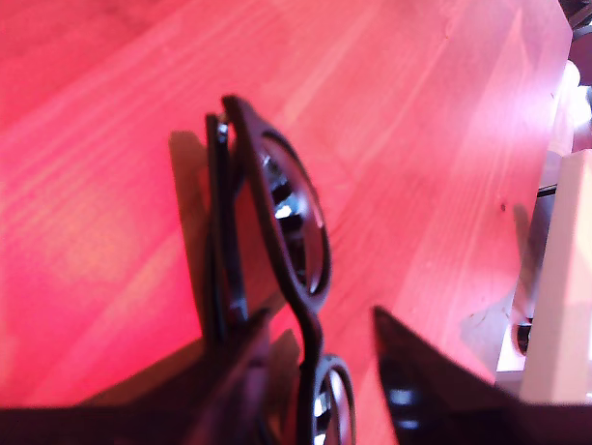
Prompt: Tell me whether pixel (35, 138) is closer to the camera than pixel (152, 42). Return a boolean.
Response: true

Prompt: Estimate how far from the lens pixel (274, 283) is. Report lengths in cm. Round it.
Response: 15 cm

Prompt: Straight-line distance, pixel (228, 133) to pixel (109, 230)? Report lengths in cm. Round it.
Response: 4 cm

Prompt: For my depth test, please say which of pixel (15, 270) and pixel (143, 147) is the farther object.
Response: pixel (143, 147)

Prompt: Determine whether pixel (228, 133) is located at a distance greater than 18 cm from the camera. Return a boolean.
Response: false

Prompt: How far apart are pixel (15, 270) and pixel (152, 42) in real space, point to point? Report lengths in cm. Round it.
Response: 8 cm

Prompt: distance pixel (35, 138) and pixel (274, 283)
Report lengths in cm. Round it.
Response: 8 cm

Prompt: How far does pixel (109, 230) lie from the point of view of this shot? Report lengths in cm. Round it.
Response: 12 cm

